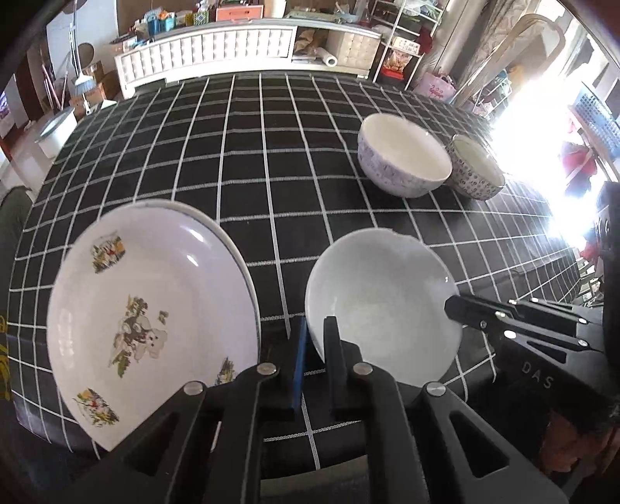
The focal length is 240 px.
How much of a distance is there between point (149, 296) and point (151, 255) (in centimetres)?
3.2

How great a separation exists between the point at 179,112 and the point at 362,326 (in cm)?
37.8

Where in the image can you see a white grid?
[271,175]

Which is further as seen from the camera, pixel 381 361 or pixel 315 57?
pixel 315 57

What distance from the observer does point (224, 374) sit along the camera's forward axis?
13.0cm

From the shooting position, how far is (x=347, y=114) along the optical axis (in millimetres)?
321

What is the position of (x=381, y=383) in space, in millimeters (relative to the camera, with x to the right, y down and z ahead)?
(23, 41, 69)

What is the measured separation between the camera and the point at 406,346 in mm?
155

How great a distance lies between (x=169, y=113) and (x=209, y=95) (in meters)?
0.074

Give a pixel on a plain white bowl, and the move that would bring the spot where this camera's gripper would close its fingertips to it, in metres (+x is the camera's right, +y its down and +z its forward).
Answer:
[380, 306], offset (0.049, 0.000, 0.039)

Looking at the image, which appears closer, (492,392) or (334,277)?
(334,277)

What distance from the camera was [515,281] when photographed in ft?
0.816

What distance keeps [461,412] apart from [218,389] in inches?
3.21

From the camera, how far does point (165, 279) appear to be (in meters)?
0.149

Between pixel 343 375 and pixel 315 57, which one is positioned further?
pixel 315 57

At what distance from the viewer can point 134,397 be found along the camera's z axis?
11.4 centimetres

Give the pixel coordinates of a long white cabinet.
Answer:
[205, 50]

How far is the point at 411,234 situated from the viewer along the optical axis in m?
0.239

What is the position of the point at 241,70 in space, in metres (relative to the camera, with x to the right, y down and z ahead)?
(-0.458, -1.201, 1.099)

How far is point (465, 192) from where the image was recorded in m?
0.270
